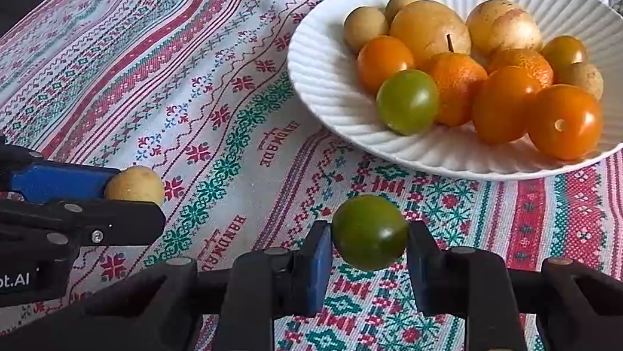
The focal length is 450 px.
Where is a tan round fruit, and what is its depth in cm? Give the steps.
Pixel: (366, 23)
Opposite edges: (344, 38), (382, 14)
Size in pixels = √((382 - 344)² + (38 - 14)²) = 45 px
Real size ≈ 2.7 cm
Distance = focal length · real size / size in pixels = 450 · 2.7 / 45 = 27.0 cm
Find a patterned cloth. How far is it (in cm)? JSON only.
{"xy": [170, 76], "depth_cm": 30.2}
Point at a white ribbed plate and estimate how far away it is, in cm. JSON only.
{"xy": [320, 57], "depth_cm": 25.0}
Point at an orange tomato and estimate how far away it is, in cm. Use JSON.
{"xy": [566, 120], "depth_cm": 15.9}
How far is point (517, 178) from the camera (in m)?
0.16
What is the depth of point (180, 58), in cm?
31.9
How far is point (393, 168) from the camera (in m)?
0.22
